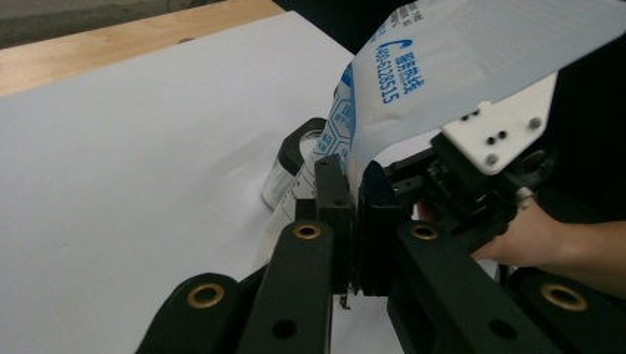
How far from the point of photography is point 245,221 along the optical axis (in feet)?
1.025

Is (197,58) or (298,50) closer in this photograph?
(197,58)

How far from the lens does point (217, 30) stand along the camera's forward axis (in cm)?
51.9

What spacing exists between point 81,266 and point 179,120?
0.178 metres

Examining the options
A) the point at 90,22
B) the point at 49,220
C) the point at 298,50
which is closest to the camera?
the point at 49,220

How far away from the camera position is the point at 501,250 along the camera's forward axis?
0.243 m

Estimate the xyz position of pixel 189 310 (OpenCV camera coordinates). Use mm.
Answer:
(-21, 23, 55)

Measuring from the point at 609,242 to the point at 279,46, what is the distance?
482mm

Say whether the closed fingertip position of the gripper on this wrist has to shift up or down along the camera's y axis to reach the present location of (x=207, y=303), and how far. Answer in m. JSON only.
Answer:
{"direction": "down", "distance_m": 0.021}

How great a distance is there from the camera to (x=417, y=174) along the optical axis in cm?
23.4

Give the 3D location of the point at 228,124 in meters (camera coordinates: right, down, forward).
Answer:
(-0.101, -0.062, 0.379)

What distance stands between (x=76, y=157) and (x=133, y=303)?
0.485ft

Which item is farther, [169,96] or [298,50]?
[298,50]

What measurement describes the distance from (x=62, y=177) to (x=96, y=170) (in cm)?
2.5

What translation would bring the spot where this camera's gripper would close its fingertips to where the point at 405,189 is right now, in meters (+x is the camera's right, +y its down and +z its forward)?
(0.055, 0.007, 0.114)

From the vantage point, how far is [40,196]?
25.8cm

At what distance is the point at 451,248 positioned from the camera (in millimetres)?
68

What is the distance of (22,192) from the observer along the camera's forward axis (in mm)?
255

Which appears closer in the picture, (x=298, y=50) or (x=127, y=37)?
(x=127, y=37)

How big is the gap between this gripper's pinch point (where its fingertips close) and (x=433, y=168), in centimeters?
13.1

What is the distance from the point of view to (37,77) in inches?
13.62

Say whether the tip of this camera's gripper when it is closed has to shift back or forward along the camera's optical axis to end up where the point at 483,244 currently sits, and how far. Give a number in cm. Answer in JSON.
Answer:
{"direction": "forward", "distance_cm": 8.6}

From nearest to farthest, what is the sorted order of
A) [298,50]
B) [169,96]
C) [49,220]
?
[49,220] < [169,96] < [298,50]

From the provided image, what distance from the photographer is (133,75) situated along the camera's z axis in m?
0.372

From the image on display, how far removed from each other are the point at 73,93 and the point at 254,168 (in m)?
0.201

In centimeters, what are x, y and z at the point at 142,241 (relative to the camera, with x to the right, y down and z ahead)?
(-14.3, 5.4, 26.6)

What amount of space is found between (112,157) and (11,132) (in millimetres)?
82
